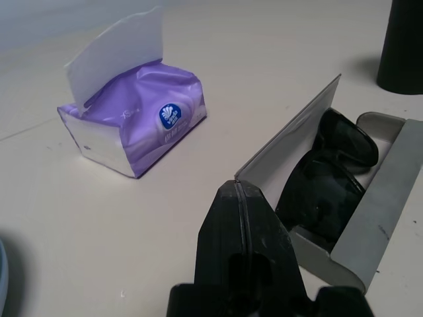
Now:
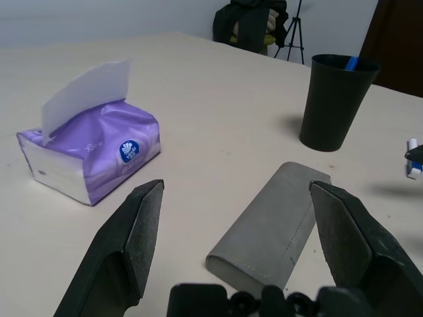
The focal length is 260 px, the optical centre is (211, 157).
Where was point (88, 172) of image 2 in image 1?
[127, 141]
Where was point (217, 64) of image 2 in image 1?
[265, 16]
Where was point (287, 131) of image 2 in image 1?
[359, 76]
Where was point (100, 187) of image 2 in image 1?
[143, 158]
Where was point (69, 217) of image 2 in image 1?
[115, 191]
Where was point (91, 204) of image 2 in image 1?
[136, 176]
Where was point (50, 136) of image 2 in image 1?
[85, 106]
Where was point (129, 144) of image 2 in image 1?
[170, 108]
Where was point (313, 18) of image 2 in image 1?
out of view
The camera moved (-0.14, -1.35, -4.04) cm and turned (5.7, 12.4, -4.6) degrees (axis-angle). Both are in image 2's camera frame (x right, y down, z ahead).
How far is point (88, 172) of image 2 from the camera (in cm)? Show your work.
In image 1: (127, 141)
Lens distortion: small
Without the rotation = (127, 141) rotated by (-5.7, -12.4, 4.6) degrees = (60, 157)
Shift in x = 60 - 88 = -28 px
Pixels from centre = 60 - 211 = -151 px
Depth = (focal length * move right - pixels from centre * move ahead) / shift = (260 * (-0.14) - (-151) * (-4.04)) / (-28) = (-36.4 - 610.04) / (-28) = -646.44 / (-28) = 23.1 cm
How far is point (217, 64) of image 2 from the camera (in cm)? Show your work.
In image 1: (265, 16)
Lens distortion: small
Without the rotation = (265, 16) rotated by (-5.7, -12.4, 4.6) degrees = (216, 53)
Shift in y = 53 - 64 = -11 px
Pixels from centre = 53 - 157 = -104 px
Depth = (focal length * move down - pixels from centre * move ahead) / shift = (260 * (-1.35) - (-104) * (-4.04)) / (-11) = (-351 - 420.16) / (-11) = -771.16 / (-11) = 70.1 cm
